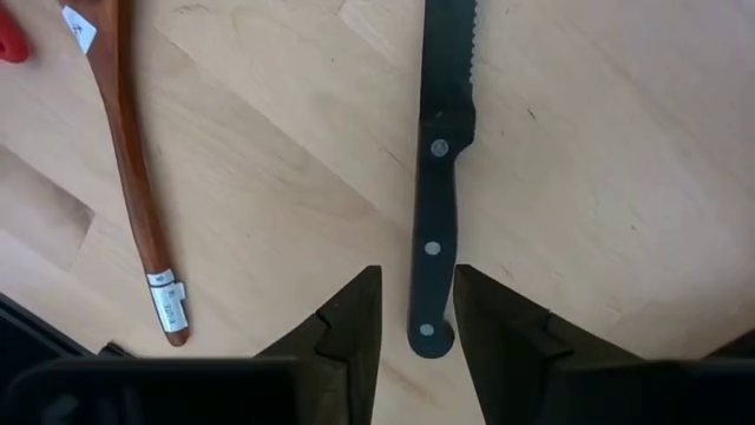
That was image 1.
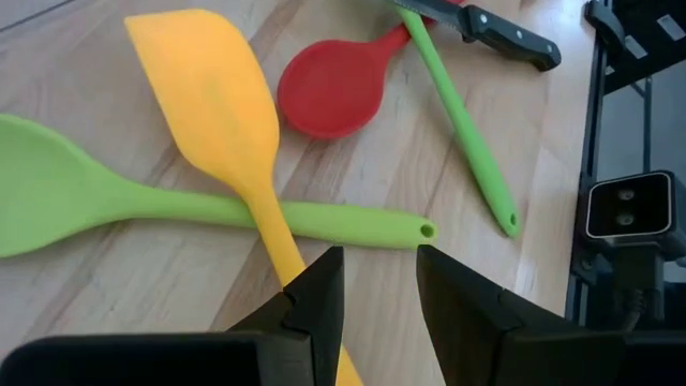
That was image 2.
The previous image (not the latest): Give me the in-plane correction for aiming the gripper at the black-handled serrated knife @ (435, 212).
Right 12 millimeters / up 2 millimeters.
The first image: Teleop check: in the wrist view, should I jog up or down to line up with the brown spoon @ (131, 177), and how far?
Up 12 millimeters.
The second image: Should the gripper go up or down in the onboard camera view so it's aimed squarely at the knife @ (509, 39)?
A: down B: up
B
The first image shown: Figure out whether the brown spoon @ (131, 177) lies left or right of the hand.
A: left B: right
A
